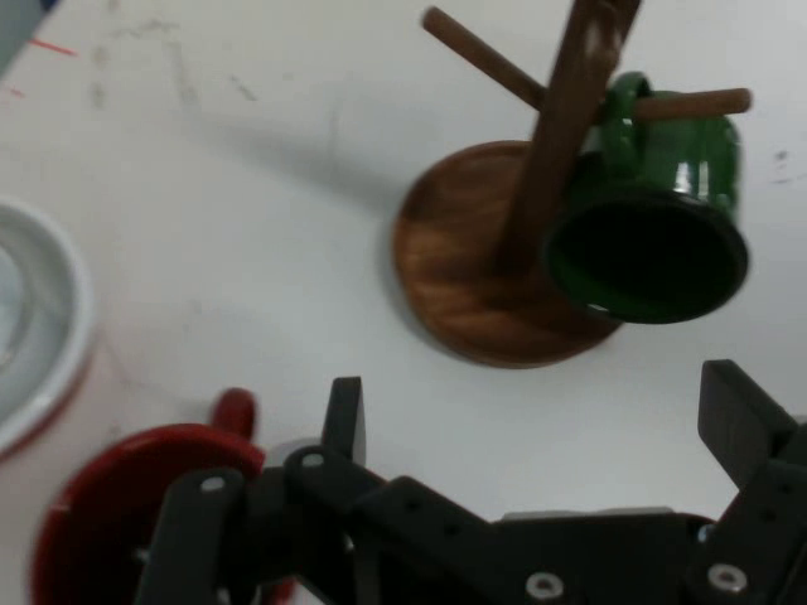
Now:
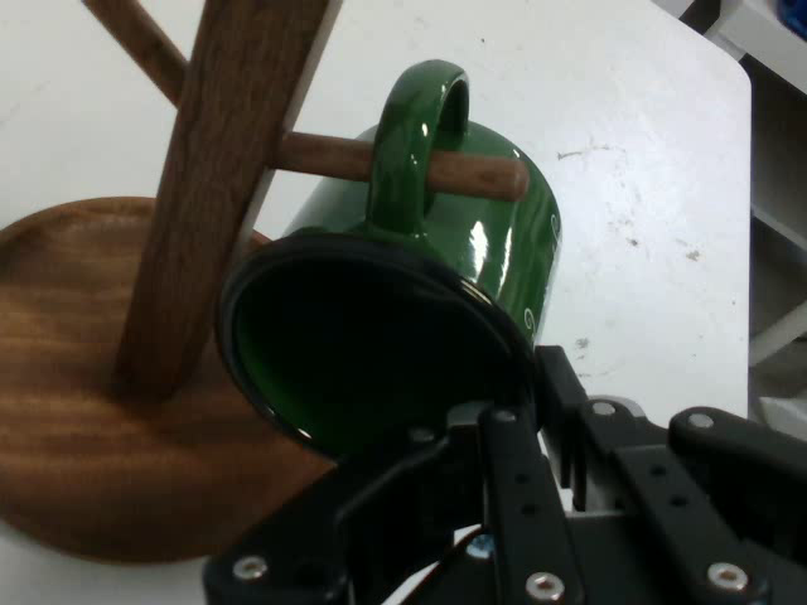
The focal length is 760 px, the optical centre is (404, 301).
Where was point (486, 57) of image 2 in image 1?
out of view
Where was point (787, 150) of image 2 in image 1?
out of view
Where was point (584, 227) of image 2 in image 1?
[777, 58]
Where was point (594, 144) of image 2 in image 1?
out of view
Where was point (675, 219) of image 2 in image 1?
out of view
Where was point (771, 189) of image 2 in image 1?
out of view
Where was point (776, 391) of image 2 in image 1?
out of view
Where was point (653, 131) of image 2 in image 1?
out of view
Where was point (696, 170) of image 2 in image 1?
out of view
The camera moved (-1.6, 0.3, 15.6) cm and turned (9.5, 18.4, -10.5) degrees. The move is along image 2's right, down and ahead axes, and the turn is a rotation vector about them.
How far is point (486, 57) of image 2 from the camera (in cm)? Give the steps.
Match in image 1: out of view, so can't triangulate
Depth by eye ≈ 51.5 cm
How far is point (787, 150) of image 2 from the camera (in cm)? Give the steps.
Match in image 1: out of view, so can't triangulate
Depth by eye ≈ 141.2 cm
